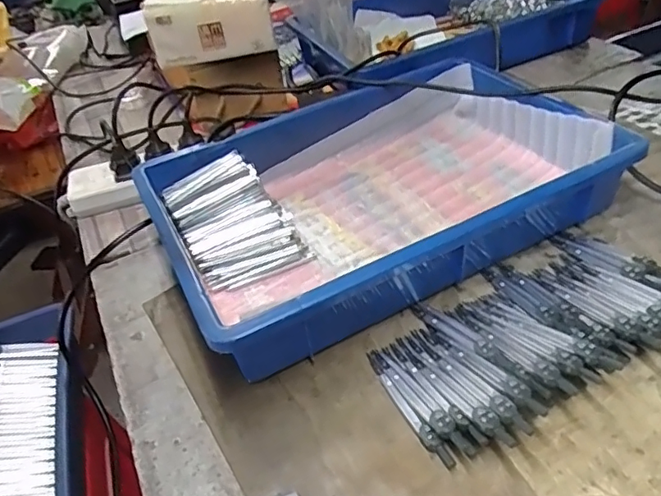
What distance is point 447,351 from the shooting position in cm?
42.3

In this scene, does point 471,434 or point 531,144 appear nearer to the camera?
point 471,434

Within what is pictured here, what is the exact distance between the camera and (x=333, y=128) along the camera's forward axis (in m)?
0.64

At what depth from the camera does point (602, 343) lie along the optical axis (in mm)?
409

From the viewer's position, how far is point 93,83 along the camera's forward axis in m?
0.93

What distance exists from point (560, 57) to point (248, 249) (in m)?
0.55

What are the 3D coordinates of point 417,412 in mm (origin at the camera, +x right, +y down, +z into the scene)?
(62, 118, 391)

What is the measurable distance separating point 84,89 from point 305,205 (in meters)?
0.55

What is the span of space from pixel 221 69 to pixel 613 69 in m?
0.53

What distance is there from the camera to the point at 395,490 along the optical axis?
36.0 cm

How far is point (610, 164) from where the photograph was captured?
0.47m

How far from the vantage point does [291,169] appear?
0.64 metres

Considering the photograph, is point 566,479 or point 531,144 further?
point 531,144

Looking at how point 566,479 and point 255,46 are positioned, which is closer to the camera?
point 566,479

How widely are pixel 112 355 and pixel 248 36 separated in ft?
1.35

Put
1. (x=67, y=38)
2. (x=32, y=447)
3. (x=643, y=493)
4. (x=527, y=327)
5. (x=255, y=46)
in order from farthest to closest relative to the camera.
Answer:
1. (x=67, y=38)
2. (x=255, y=46)
3. (x=32, y=447)
4. (x=527, y=327)
5. (x=643, y=493)

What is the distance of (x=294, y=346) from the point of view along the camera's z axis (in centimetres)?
42.1

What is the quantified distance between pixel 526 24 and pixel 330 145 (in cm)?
33.3

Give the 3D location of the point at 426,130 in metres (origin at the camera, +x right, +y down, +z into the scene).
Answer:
(0.119, -0.146, 0.674)

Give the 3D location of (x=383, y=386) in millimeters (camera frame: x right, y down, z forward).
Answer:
(41, 106, 421)

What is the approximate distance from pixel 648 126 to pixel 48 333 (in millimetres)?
762

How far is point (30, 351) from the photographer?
664 millimetres

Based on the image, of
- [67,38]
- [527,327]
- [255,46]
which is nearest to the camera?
[527,327]
